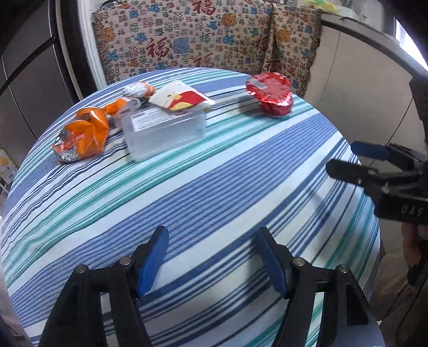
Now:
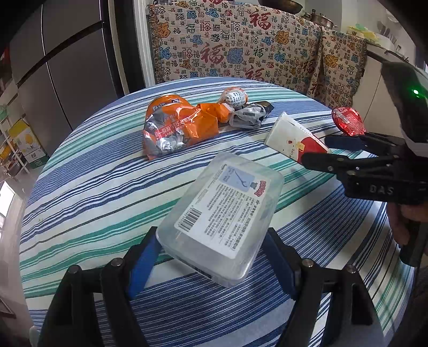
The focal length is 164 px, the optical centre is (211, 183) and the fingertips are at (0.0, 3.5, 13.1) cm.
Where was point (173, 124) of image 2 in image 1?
[72, 140]
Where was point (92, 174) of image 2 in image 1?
[36, 185]
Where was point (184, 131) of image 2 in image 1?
[77, 146]
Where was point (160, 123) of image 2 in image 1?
[65, 138]
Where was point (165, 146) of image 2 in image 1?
[65, 157]
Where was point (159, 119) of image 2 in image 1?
[65, 134]
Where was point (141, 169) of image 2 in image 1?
[61, 174]
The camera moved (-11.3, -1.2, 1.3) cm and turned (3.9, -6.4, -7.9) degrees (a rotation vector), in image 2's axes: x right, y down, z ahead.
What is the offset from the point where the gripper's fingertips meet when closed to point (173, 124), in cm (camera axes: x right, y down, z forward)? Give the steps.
In image 1: (72, 140)
Lens distortion: too large to triangulate
Depth by eye ~ 16.1 cm
Right of the camera ~ -4.0 cm
Down from the camera ~ -6.2 cm
From the fingertips = (right, down, depth) - fingertips = (-4.0, -6.2, 16.1) - (0.0, 3.5, 13.1) = (-4.0, -9.7, 3.0) cm
Between the fingers? no
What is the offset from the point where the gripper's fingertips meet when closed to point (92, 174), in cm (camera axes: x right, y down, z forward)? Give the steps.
In image 1: (36, 185)
Lens distortion: too large to triangulate
Depth by eye ~ 16.3 cm
Right of the camera ~ -14.6 cm
Down from the camera ~ -1.1 cm
From the fingertips = (right, down, depth) - fingertips = (-14.6, -1.1, 16.3) - (0.0, 3.5, 13.1) = (-14.6, -4.6, 3.2) cm
Between the fingers? no
